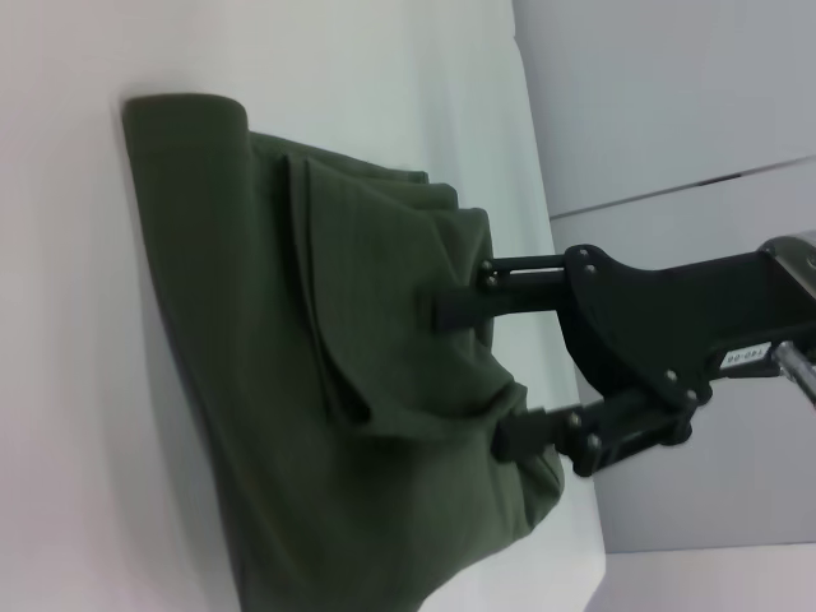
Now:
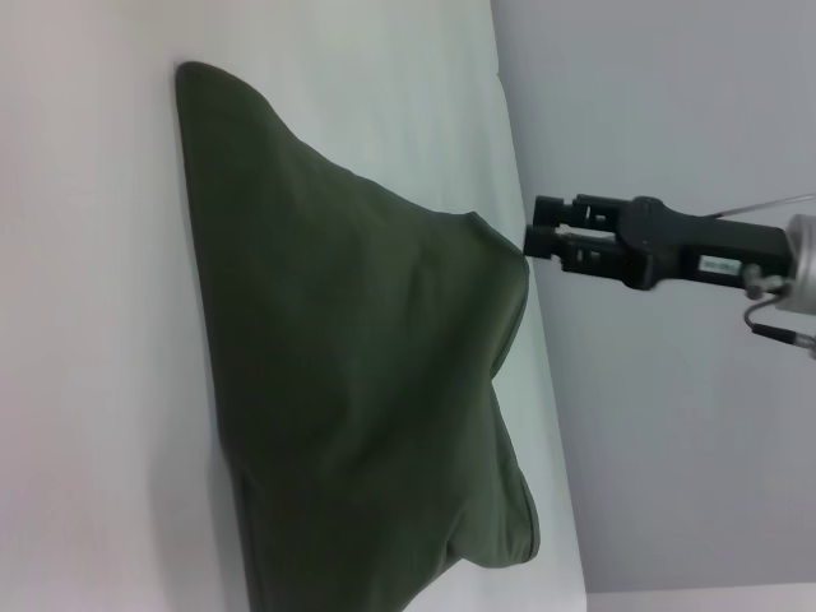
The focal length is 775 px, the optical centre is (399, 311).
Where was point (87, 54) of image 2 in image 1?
[103, 19]
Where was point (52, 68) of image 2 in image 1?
[71, 32]
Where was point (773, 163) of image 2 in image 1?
[792, 123]
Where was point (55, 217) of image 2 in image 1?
[77, 172]
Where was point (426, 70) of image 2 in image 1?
[439, 34]
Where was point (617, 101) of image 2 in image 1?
[635, 63]
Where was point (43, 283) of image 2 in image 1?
[68, 234]
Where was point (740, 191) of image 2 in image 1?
[759, 152]
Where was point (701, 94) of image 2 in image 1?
[720, 54]
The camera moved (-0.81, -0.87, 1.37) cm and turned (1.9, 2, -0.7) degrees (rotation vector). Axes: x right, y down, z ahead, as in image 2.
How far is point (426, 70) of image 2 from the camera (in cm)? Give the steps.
Match in image 1: (439, 34)
Lens distortion: small
With the camera's turn undone = (439, 34) rotated by (-1.9, -2, 0.7) degrees = (415, 63)
Disparity in x = 415 − 426 = -11 px
Pixels from centre = 415 − 399 = 16 px
Depth = (focal length × move right − pixels from centre × move ahead) / disparity = (775 × (-0.81) − 16 × 1.37) / (-11) = (-627.75 − 21.92) / (-11) = -649.67 / (-11) = 59.1 cm
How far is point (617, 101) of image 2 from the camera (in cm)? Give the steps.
Match in image 1: (635, 63)
Lens distortion: small
With the camera's turn undone = (635, 63) rotated by (-1.9, -2, 0.7) degrees = (606, 96)
Disparity in x = 606 − 617 = -11 px
Pixels from centre = 606 − 399 = 207 px
Depth = (focal length × move right − pixels from centre × move ahead) / disparity = (775 × (-0.81) − 207 × 1.37) / (-11) = (-627.75 − 283.59) / (-11) = -911.34 / (-11) = 82.8 cm
